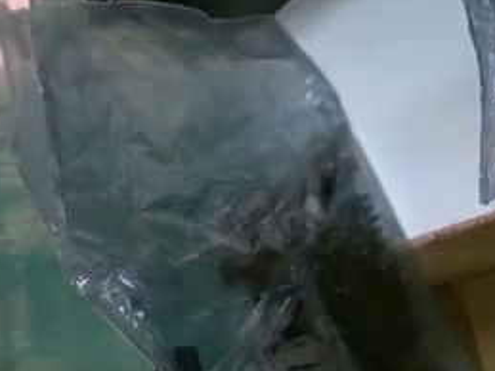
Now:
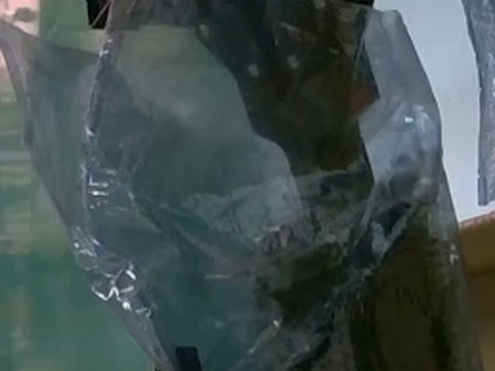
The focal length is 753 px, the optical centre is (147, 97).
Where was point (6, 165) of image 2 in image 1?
[6, 166]
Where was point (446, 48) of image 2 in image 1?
[446, 48]
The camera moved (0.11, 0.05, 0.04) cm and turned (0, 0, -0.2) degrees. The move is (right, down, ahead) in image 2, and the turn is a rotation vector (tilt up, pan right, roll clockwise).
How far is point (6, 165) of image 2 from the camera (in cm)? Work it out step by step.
Match in image 1: (6, 166)
Lens distortion: small
With the camera's turn undone = (6, 166) rotated by (0, 0, 0.2) degrees = (6, 166)
Parallax in y = 166 − 165 = 1 px, too small to triangulate
Depth ≈ 454.7 cm
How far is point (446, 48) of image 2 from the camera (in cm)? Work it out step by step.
Match in image 1: (446, 48)
Lens distortion: small
With the camera's turn undone = (446, 48) rotated by (0, 0, 0.2) degrees = (446, 49)
Parallax in y = 49 − 48 = 1 px, too small to triangulate
Depth ≈ 49.6 cm
